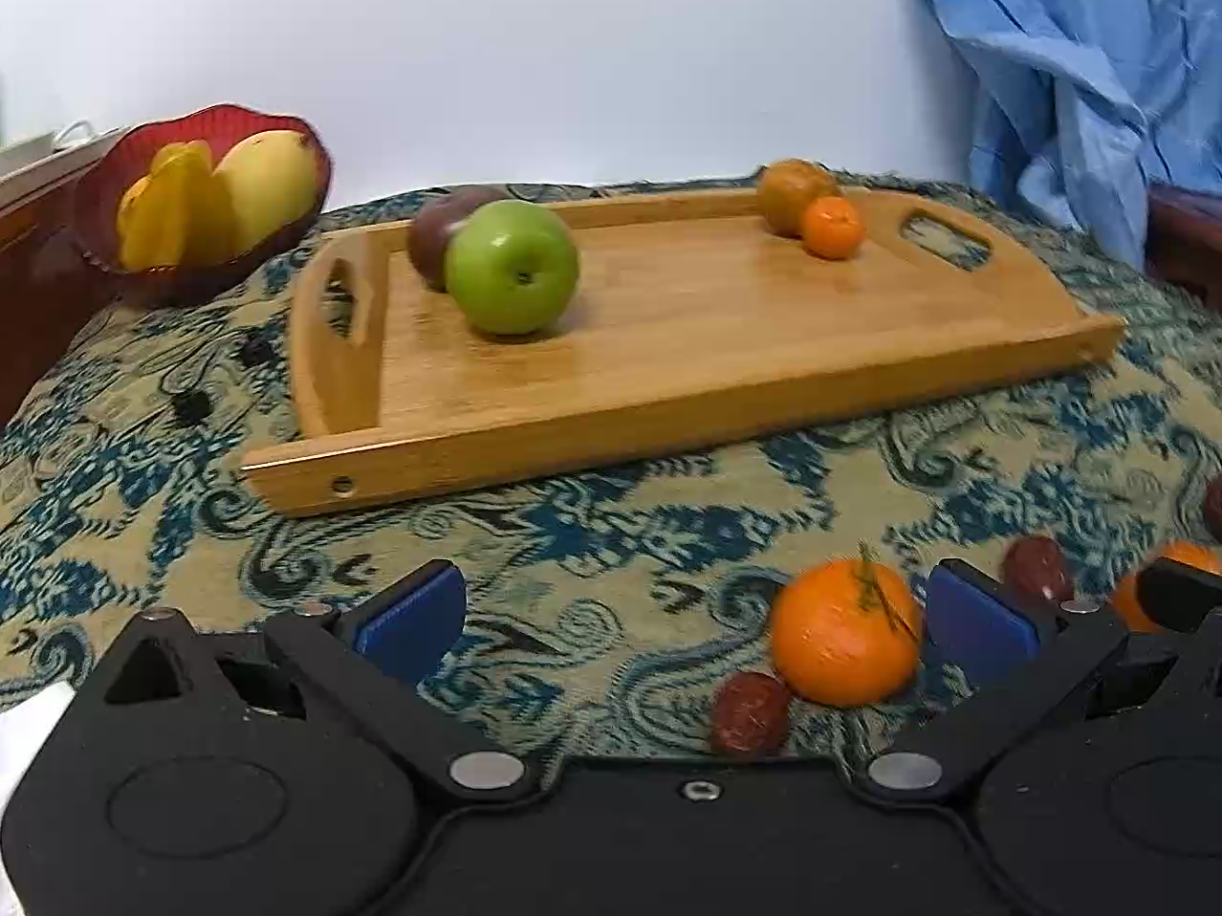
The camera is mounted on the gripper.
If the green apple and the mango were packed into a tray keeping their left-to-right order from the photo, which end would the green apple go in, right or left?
right
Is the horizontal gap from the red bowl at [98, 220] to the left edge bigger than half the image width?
no
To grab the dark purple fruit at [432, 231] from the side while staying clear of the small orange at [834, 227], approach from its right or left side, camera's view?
left
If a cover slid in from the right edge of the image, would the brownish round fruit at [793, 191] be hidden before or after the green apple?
before
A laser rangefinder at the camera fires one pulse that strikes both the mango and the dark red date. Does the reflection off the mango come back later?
yes
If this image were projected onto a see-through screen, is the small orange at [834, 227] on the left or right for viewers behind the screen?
left
